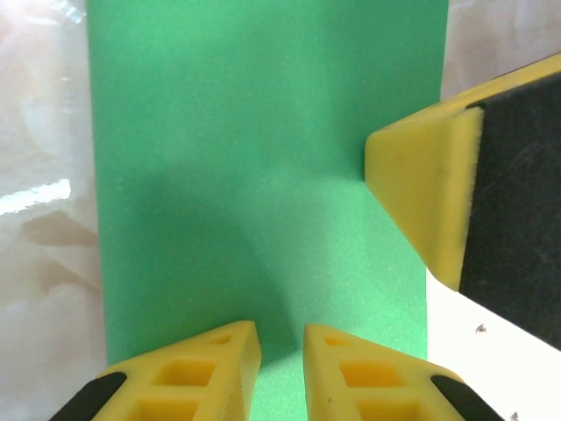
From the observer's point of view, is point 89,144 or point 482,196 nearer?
point 482,196

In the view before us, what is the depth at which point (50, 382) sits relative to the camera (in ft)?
0.256

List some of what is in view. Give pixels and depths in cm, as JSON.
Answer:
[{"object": "green sheet", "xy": [264, 158], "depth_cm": 8.5}]

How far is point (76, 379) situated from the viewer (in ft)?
0.262

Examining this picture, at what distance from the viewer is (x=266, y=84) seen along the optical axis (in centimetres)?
8.2

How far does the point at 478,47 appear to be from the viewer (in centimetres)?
10.3

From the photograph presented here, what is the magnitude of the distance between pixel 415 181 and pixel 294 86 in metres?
0.038

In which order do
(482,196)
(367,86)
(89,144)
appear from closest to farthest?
(482,196), (89,144), (367,86)

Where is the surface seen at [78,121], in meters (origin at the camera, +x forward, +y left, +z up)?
(0.070, 0.040, 0.019)

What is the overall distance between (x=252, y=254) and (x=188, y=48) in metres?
0.050

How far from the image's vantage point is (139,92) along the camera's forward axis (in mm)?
73

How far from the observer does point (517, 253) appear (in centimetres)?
4.9

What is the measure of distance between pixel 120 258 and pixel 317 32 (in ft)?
0.234

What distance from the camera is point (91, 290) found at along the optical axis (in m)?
0.078

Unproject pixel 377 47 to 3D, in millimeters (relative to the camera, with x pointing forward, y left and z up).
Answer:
(91, -27, 44)

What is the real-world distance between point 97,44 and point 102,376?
64 mm

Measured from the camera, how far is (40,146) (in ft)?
0.226

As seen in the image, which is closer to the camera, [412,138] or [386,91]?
[412,138]
